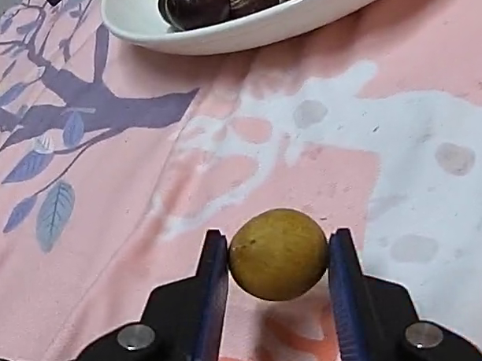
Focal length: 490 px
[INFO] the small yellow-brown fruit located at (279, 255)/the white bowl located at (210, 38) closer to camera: The small yellow-brown fruit.
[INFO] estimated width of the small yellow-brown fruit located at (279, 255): 1.0 inches.
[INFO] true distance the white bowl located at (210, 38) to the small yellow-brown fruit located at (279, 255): 4.9 inches.
